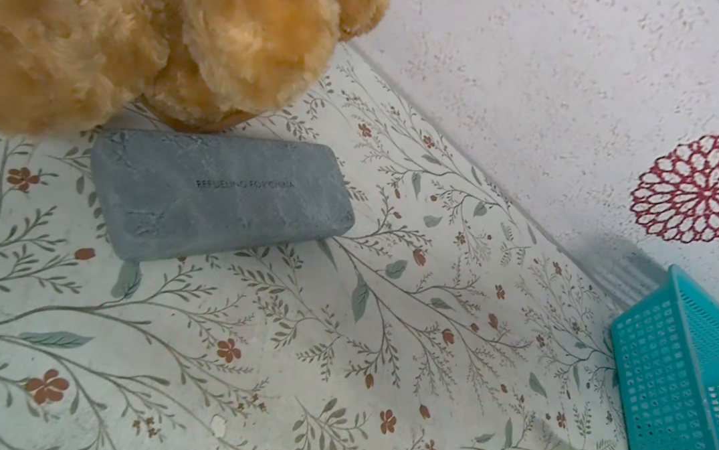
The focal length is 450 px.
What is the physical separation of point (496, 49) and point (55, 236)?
0.431m

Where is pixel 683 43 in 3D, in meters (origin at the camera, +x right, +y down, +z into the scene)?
(0.319, -0.166, 0.434)

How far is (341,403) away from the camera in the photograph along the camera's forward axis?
1.021 ft

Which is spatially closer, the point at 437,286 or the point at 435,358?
the point at 435,358

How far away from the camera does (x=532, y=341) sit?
18.20 inches

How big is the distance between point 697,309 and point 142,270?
69.3 centimetres

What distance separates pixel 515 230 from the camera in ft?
1.769

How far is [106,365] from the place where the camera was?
0.248 m

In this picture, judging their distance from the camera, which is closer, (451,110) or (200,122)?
(200,122)

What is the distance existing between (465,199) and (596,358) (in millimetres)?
261

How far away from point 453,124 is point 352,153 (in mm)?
195

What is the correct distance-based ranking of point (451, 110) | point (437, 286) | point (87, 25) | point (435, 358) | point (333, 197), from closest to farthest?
1. point (87, 25)
2. point (333, 197)
3. point (435, 358)
4. point (437, 286)
5. point (451, 110)

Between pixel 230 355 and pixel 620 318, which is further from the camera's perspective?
pixel 620 318

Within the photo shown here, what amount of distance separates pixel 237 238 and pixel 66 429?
0.415 ft

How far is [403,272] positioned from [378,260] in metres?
0.027

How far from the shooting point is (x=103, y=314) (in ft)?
0.850

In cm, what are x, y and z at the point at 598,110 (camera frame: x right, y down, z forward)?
(27.3, -12.1, 50.4)

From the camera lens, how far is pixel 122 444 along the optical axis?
234 millimetres

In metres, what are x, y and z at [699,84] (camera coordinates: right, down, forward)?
(0.353, -0.136, 0.451)

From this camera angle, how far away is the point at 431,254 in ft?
1.420

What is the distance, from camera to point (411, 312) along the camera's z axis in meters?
0.385

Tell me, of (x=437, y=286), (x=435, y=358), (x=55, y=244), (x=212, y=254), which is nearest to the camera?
(x=55, y=244)

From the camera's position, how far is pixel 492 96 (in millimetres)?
531
